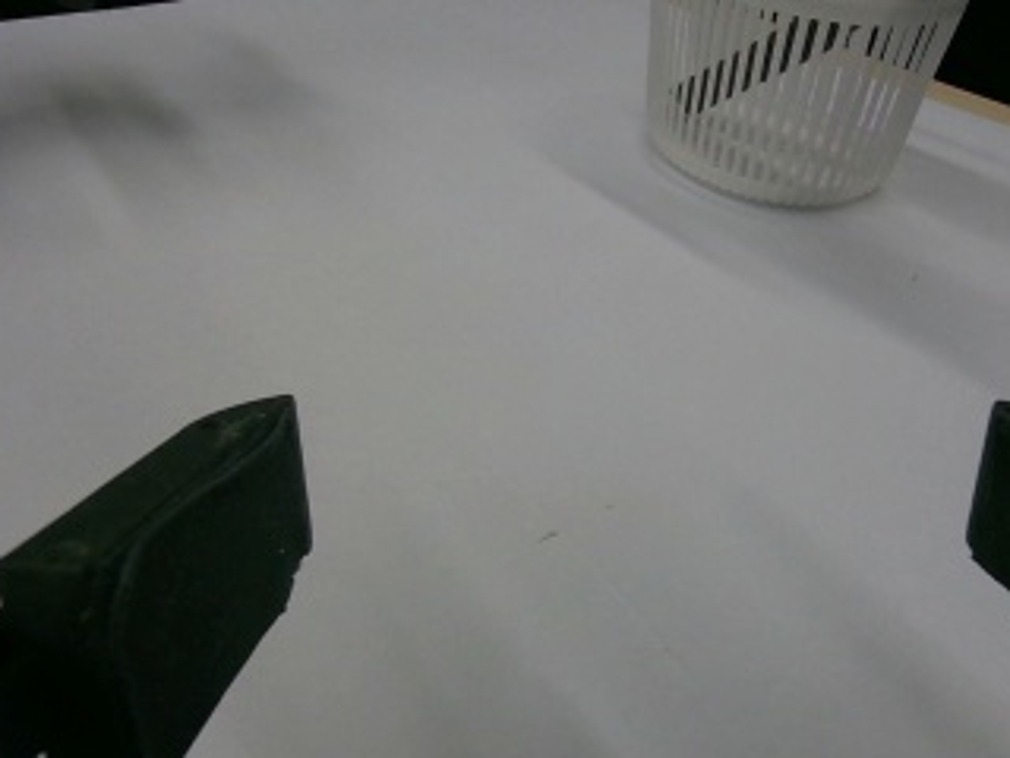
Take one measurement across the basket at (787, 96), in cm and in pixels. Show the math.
Actual span ≈ 12.1 cm
Opposite edges: (648, 104), (920, 104)
Span in the image = 920 - 648 = 272 px
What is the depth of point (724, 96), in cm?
29.3
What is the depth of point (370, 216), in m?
0.297
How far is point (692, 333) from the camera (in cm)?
24.6
